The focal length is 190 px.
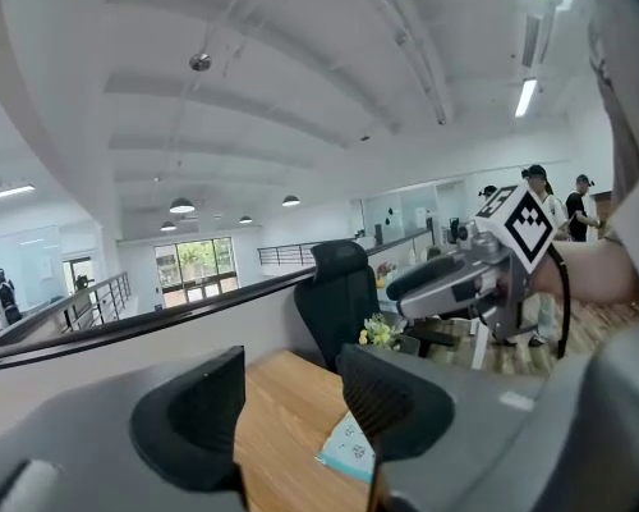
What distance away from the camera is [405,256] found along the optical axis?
6.870ft

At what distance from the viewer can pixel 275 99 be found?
9.018 ft

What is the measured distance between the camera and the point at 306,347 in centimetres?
88.0

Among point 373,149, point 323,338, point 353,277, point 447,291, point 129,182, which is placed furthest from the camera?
point 373,149

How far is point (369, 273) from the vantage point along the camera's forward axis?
1.04 metres

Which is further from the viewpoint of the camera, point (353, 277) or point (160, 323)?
point (353, 277)

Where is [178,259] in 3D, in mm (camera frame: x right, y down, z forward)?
(-4314, 105, 5002)

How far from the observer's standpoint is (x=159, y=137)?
8.574 ft

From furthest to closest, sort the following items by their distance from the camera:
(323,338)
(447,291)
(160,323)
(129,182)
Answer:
(129,182)
(323,338)
(160,323)
(447,291)

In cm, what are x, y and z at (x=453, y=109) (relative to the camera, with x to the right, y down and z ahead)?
(283.0, -297.7, 302.5)

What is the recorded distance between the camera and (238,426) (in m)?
0.37

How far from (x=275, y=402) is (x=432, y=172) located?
5347mm

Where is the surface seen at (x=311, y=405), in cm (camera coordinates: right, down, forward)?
(-1.4, 40.3, 44.5)

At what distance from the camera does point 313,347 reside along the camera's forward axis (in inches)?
35.71

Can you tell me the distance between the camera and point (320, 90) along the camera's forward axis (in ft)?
8.91

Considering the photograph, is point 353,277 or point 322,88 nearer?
point 353,277

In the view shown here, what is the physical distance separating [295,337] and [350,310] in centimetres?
28.9

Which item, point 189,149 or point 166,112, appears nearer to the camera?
point 166,112

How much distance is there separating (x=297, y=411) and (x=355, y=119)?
4910 millimetres

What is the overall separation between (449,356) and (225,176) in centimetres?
618.6

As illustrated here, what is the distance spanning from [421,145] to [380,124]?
1.19 metres

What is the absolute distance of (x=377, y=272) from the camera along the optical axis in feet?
4.99

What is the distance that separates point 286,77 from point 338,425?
370.2 centimetres
